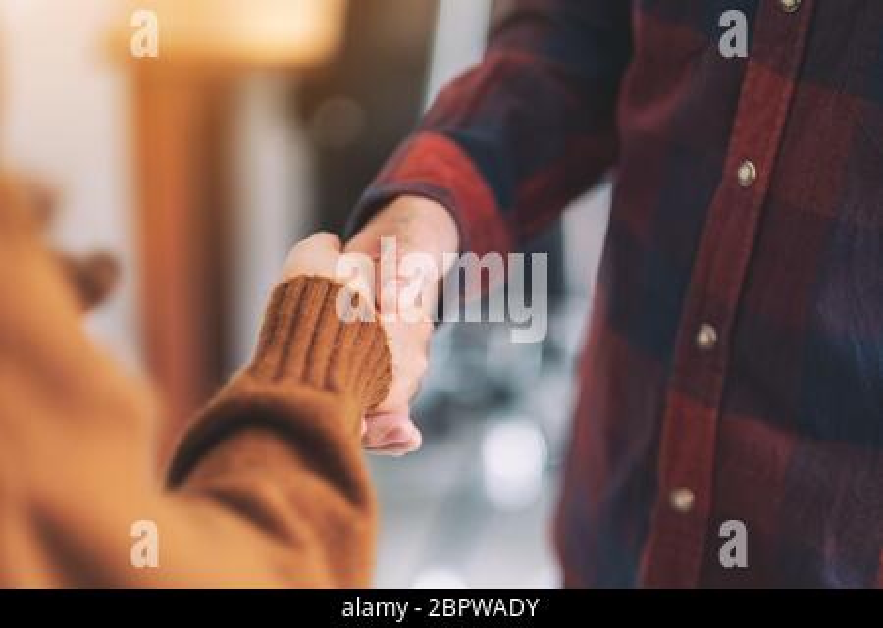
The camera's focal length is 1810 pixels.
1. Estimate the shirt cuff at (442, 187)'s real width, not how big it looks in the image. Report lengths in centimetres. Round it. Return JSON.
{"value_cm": 10}
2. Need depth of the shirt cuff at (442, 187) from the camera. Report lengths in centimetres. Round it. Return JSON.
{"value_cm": 129}
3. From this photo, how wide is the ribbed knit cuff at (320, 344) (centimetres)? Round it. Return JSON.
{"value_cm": 8}
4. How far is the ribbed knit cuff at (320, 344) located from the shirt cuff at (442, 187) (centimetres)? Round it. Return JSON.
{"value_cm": 26}
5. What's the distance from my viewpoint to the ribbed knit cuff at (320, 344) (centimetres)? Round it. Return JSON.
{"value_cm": 106}
